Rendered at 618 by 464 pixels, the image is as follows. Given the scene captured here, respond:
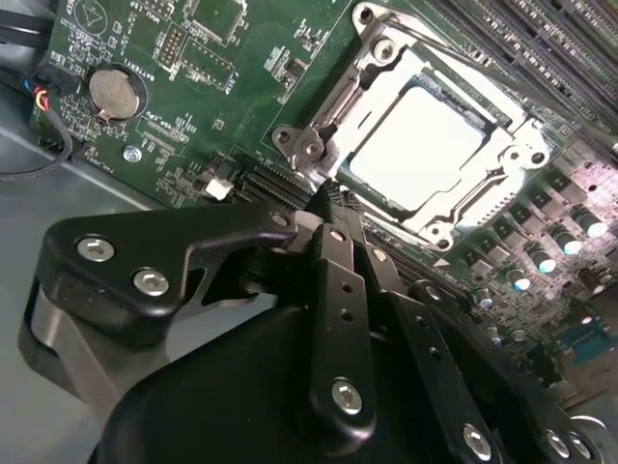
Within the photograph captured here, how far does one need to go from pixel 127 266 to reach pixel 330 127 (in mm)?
106

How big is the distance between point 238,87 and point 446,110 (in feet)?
0.271

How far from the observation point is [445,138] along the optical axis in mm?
153

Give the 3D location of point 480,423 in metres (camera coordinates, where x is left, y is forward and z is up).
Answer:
(-0.031, 0.068, -0.035)

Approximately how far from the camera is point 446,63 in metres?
0.143

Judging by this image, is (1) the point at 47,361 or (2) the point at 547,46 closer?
(1) the point at 47,361

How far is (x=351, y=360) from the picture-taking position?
70mm

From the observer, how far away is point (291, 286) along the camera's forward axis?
0.367ft

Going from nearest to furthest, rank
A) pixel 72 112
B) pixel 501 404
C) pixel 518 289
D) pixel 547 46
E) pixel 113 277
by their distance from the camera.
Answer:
pixel 113 277 → pixel 501 404 → pixel 547 46 → pixel 72 112 → pixel 518 289

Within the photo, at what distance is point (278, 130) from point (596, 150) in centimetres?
13.4

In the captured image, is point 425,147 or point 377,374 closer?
point 377,374

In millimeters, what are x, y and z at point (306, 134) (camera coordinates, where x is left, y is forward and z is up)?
(0, 158, 39)

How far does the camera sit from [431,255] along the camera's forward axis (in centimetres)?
19.4

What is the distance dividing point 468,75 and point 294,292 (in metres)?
0.107

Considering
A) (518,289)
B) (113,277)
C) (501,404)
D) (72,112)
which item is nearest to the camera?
(113,277)

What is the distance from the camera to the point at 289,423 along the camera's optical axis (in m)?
0.061

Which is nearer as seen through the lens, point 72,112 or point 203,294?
point 203,294

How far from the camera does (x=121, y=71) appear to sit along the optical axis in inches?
5.87

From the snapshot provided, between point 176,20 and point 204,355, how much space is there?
129 millimetres

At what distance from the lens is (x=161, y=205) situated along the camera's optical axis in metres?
0.187

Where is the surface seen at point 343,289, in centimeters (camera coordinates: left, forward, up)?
(-0.9, 9.4, -1.5)

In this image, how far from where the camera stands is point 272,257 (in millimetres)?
109

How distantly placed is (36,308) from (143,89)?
11.2cm
